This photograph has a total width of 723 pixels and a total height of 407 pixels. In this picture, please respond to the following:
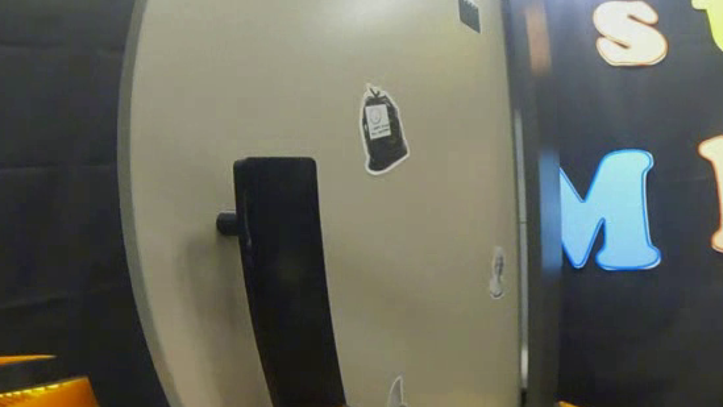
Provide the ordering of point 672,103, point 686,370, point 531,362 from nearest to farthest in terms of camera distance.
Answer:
point 531,362 < point 686,370 < point 672,103

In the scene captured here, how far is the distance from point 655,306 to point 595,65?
72.9 centimetres

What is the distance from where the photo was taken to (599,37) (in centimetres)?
95.5

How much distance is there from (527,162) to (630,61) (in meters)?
0.825

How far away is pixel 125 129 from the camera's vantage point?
12.6cm

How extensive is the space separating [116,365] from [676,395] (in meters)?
1.312

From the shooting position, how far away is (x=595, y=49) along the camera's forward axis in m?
0.957

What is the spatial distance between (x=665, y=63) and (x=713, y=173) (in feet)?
1.180

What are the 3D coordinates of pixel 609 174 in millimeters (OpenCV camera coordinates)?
(580, -85, 870)

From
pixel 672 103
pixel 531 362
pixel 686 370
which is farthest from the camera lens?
pixel 672 103

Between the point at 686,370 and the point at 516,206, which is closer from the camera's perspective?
the point at 516,206

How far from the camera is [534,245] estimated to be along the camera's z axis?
1.290 feet

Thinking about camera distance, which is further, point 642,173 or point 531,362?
point 642,173

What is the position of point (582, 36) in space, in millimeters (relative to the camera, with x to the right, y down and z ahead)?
(598, -556, 988)

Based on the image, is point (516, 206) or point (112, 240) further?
point (112, 240)

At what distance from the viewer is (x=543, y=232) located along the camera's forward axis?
39.5 centimetres

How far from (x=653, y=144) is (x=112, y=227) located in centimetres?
126.2

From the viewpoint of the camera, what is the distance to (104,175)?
786 mm

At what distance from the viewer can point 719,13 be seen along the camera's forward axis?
72.5 centimetres

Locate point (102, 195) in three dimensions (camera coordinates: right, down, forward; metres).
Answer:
(-0.568, -0.027, 0.786)

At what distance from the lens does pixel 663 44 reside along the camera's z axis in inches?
32.81

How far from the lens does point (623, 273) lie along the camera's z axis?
2.610 ft

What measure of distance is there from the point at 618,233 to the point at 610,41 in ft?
2.024
